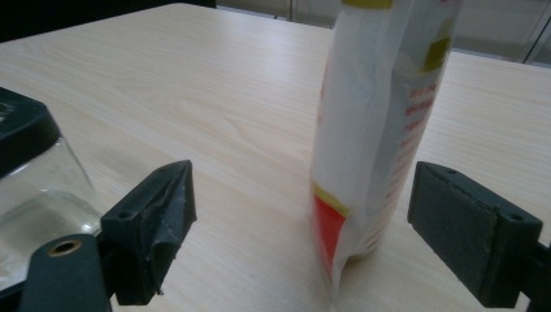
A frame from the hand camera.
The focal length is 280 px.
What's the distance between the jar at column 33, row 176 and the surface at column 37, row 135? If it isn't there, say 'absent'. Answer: About 0.020m.
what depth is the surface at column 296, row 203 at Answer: About 0.200m.
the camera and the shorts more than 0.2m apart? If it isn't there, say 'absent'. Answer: absent
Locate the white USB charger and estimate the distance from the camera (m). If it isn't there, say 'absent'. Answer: absent
